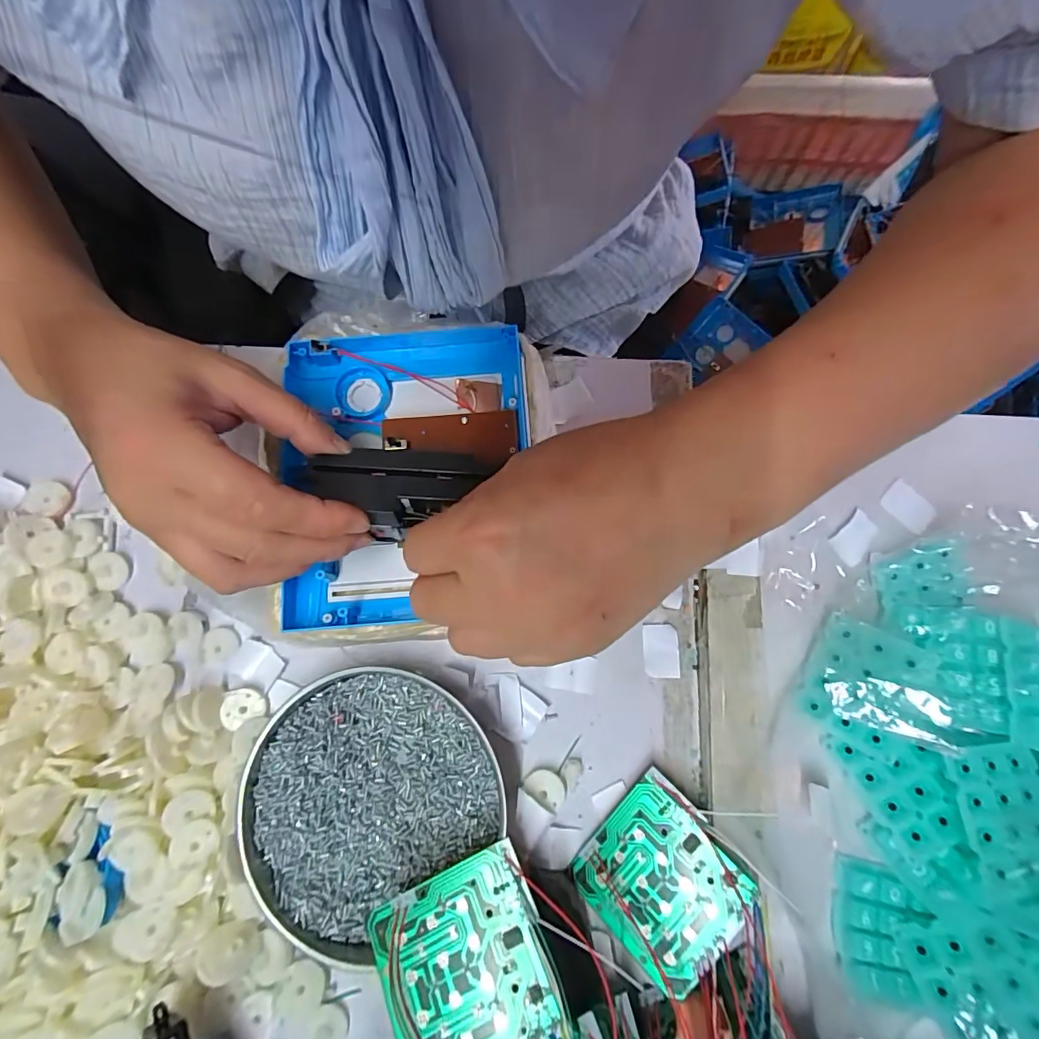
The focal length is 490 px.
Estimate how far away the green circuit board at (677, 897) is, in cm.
24.9
